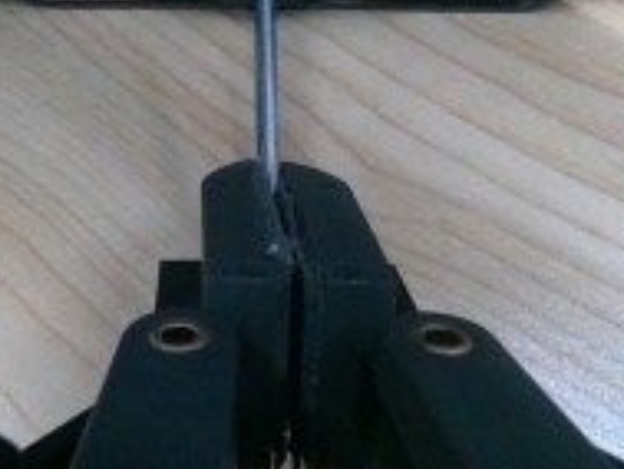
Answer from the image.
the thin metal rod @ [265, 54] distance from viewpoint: 9.8 cm
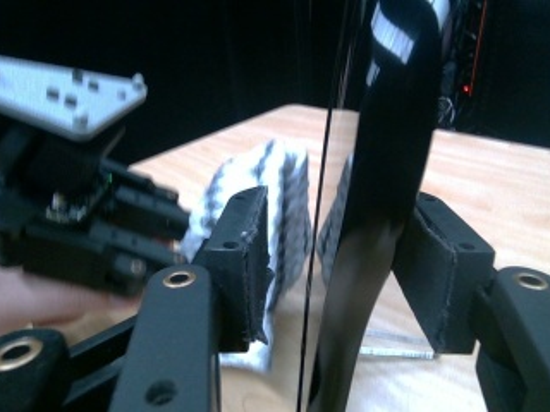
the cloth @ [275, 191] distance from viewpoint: 19.9 cm
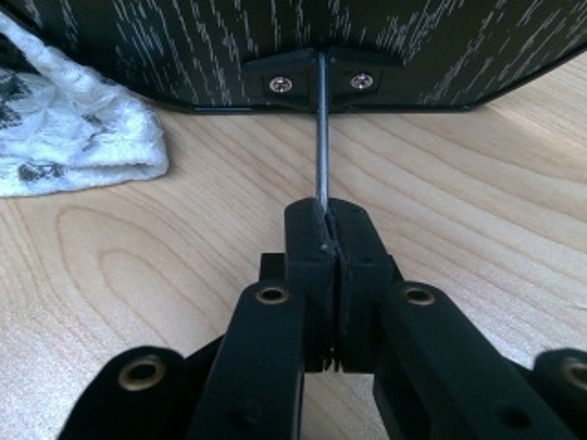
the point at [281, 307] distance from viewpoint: 6.6 cm
